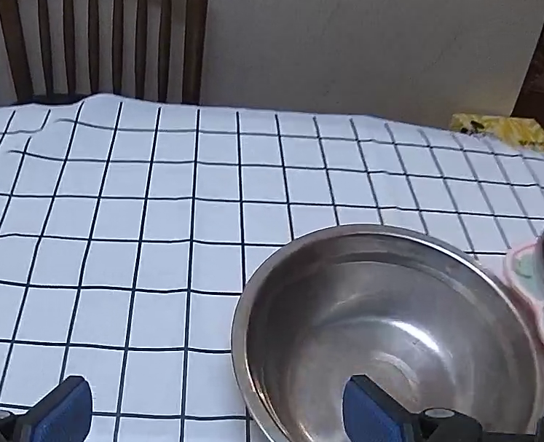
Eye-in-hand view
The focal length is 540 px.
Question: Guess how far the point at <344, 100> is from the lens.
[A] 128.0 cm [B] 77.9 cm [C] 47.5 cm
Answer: [A] 128.0 cm

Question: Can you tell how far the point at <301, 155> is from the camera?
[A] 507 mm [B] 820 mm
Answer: [A] 507 mm

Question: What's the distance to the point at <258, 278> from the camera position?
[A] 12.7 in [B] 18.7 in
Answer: [A] 12.7 in

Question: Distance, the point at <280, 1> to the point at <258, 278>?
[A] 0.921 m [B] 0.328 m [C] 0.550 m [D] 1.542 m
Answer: [A] 0.921 m

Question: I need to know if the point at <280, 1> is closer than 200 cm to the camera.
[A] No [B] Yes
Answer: [B] Yes

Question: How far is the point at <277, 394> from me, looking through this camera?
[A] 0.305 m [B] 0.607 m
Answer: [A] 0.305 m

